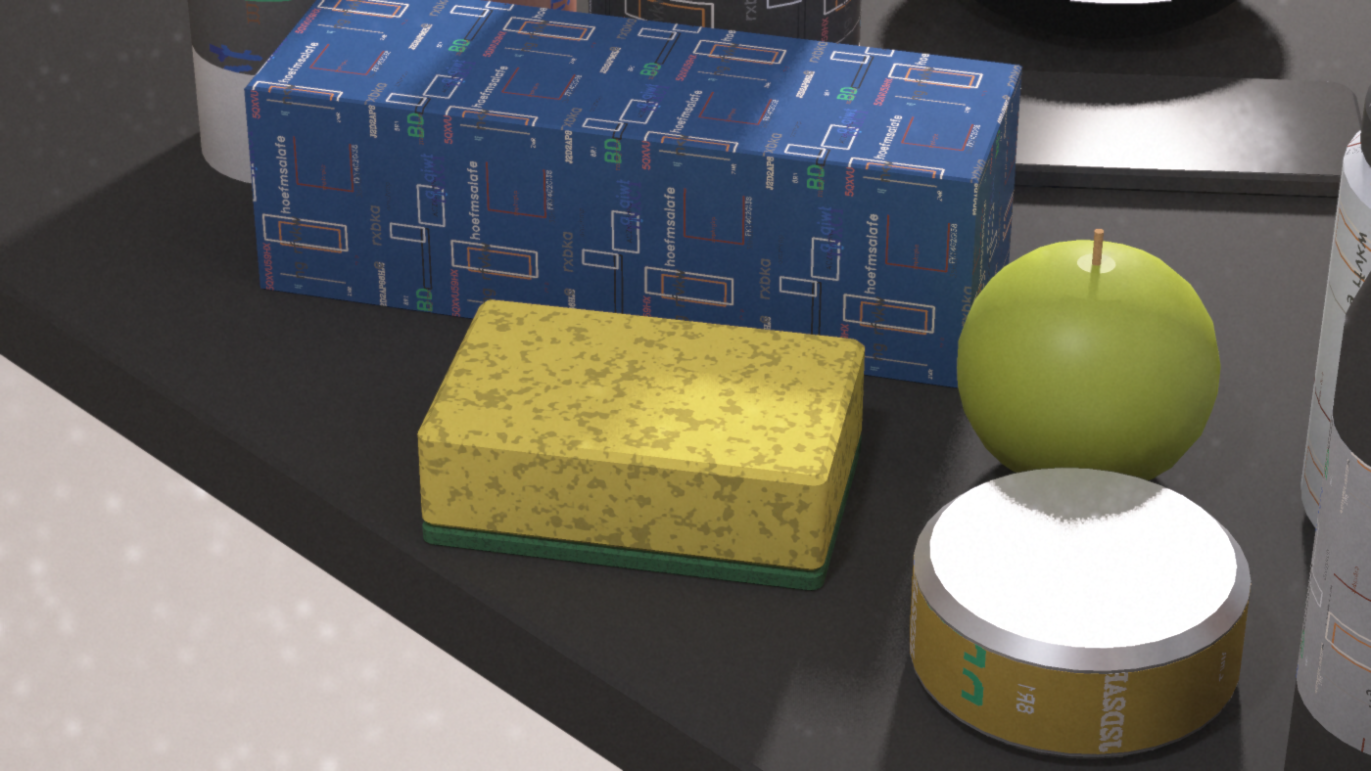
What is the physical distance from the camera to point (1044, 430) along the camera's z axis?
0.86 m

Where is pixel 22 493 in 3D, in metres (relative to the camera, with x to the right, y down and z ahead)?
(-0.469, 0.076, 2.256)

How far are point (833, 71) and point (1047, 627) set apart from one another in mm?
232

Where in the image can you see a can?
[1078,612]

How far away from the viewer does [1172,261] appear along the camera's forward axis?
3.268ft

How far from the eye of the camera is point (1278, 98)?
1.07 metres

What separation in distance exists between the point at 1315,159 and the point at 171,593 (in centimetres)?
127.0

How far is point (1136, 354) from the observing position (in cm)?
84.9

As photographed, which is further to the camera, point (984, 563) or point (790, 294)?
point (790, 294)

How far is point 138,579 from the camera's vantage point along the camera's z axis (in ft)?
7.12

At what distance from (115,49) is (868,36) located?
264 mm

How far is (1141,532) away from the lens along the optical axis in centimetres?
81.5

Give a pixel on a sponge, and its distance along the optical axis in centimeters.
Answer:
(644, 444), 84.4 centimeters

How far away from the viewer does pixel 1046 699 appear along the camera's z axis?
0.78m

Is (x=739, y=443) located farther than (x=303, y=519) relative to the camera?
No

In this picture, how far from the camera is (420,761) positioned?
2011 mm

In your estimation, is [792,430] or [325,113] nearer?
[792,430]

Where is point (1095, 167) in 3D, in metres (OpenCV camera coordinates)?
(0.132, -0.070, 1.030)

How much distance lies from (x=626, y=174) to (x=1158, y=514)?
0.645ft
